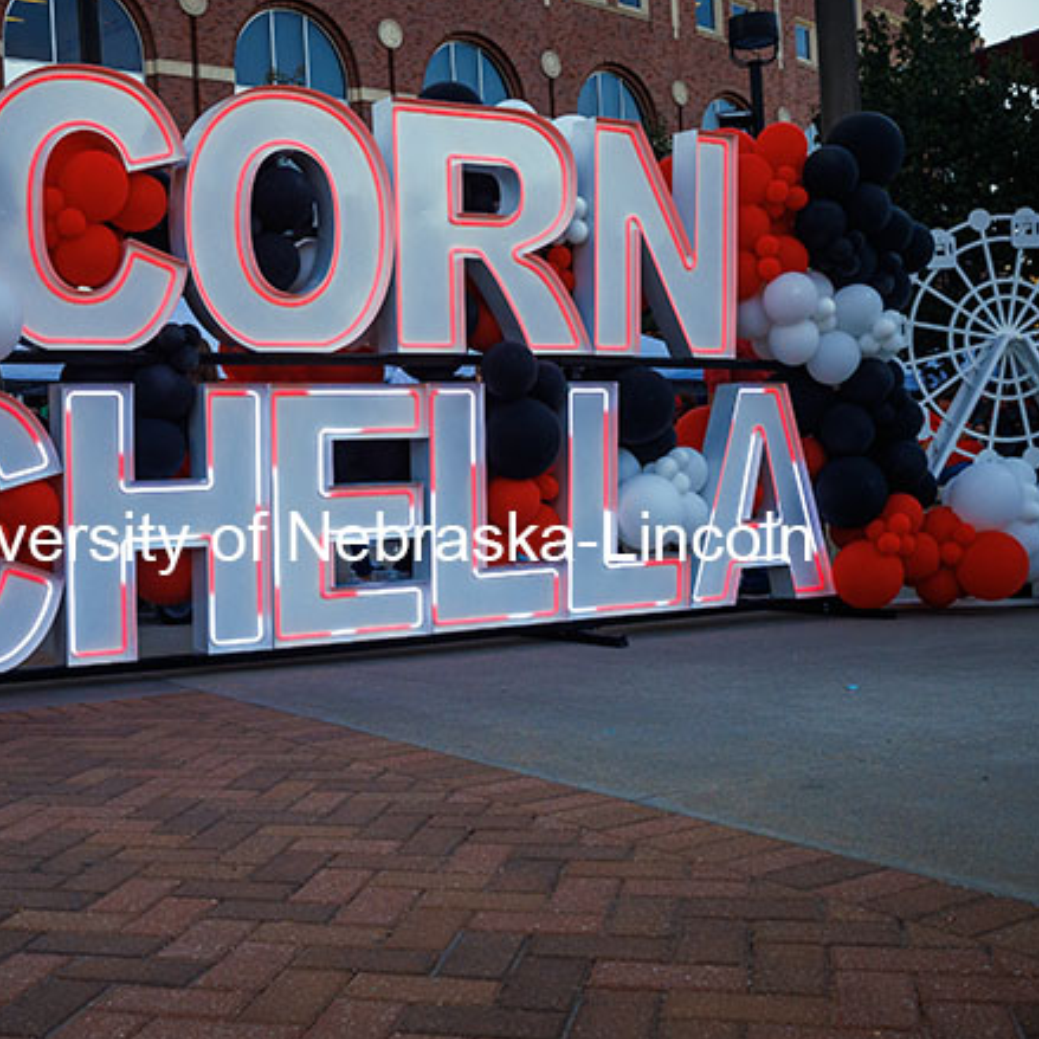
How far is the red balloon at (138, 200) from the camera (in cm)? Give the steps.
Opposite edges: (152, 175), (130, 235)
True size ≈ 28.3 cm
Size in pixels = sqrt((152 - 130)^2 + (235 - 175)^2) = 64 px
Focal length ≈ 1410 px
Depth = focal length * true size / size in pixels = 1410 * 28.3 / 64 = 623.5 cm
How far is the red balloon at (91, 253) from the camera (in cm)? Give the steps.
Opposite edges: (50, 257), (123, 257)
True size ≈ 31.5 cm
Size in pixels = 123 - 50 = 73 px
Depth = focal length * true size / size in pixels = 1410 * 31.5 / 73 = 608.4 cm
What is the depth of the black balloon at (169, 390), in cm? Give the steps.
Opposite edges: (133, 393), (197, 393)
True size ≈ 28.7 cm
Size in pixels = 197 - 133 = 64 px
Depth = focal length * true size / size in pixels = 1410 * 28.7 / 64 = 632.3 cm
